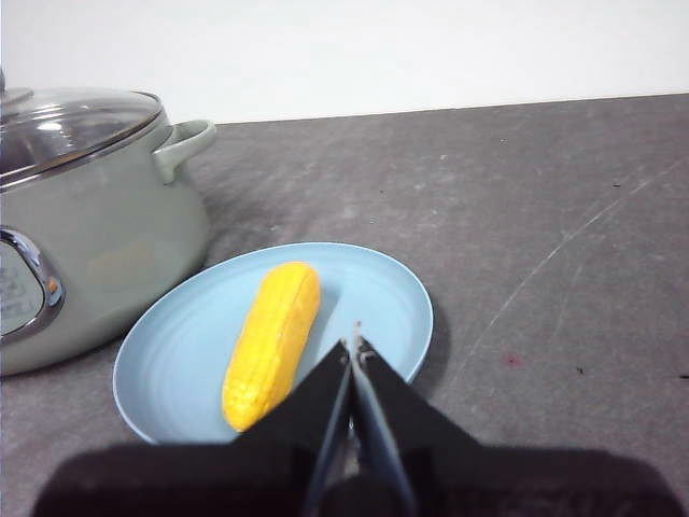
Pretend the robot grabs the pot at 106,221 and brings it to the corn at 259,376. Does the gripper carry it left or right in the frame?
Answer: Right
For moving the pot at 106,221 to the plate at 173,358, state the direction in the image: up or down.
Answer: Down
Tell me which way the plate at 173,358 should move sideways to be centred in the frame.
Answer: Right
